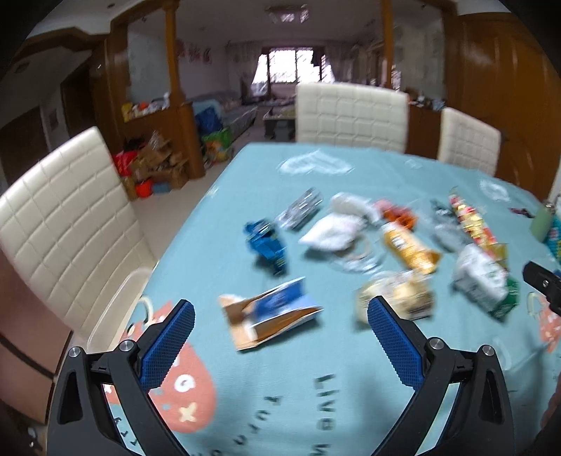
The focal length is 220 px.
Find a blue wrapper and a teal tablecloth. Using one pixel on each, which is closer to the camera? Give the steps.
Blue wrapper: at (266, 246), depth ≈ 22.6 cm
Teal tablecloth: at (350, 403), depth ≈ 12.9 cm
Depths: 12.9 < 22.6
Answer: teal tablecloth
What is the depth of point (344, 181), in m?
0.404
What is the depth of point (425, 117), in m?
1.441
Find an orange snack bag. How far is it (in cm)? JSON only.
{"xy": [409, 247], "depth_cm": 23.4}
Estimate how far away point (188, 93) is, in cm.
298.6
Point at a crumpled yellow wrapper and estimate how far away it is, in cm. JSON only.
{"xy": [396, 298], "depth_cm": 16.7}
